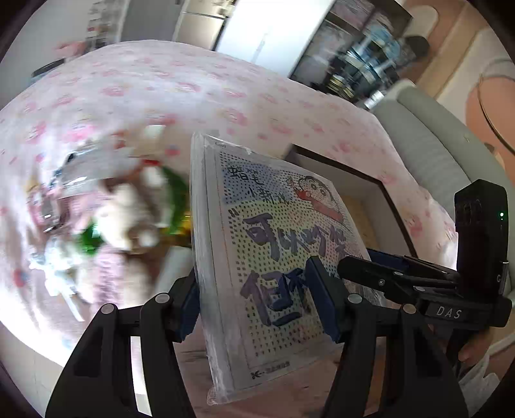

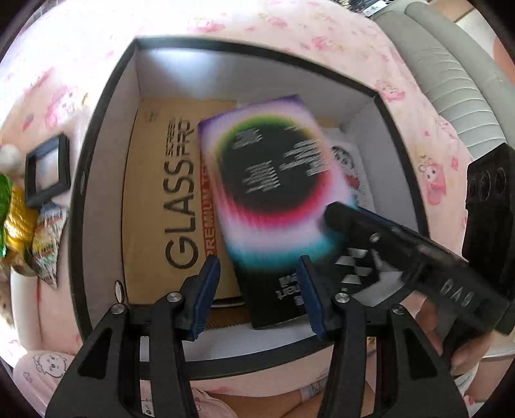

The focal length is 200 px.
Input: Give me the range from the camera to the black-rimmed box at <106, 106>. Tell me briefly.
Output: 8.5 cm.
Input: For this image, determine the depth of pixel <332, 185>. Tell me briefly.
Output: Pixel <332, 185> sits about 14.7 cm away.
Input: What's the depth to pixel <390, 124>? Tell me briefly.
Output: It's about 19.0 cm away.
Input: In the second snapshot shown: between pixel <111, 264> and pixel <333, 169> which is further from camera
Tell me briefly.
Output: Farther: pixel <333, 169>
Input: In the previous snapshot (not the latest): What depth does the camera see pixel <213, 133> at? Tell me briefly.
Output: 41.5 cm.
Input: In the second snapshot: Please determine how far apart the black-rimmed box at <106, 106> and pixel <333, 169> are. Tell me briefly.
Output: Estimated: 17.4 cm.
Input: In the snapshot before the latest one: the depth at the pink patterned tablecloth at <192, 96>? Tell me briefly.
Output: Around 48.2 cm.
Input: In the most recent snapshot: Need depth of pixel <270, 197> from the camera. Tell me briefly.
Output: 14.5 cm, roughly.
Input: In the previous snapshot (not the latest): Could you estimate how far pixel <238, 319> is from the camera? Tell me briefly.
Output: Close to 8.9 cm.
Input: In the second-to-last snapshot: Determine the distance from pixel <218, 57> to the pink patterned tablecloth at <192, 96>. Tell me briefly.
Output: Around 64.1 cm, point to point.
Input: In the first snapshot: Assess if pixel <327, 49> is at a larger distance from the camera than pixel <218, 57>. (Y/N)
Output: Y
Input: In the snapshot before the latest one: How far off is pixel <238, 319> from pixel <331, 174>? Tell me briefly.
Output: My estimate is 38.6 cm.
